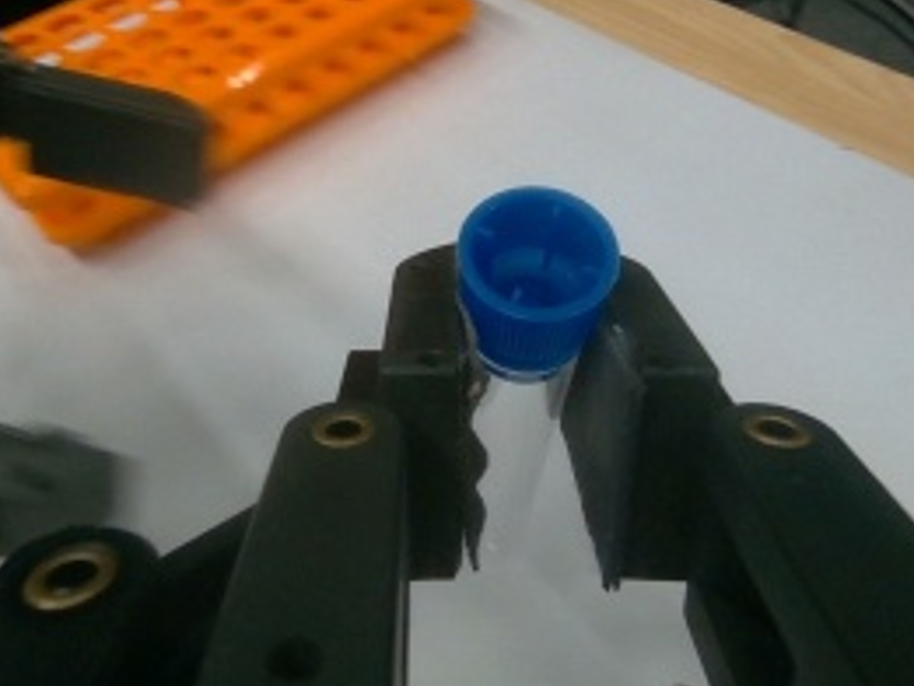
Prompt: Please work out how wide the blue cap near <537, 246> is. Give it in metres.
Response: 0.017m

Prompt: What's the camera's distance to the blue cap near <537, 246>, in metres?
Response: 0.089m

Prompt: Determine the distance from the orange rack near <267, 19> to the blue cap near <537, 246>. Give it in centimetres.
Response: 30.3cm

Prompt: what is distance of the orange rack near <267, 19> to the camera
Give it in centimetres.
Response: 35.4cm

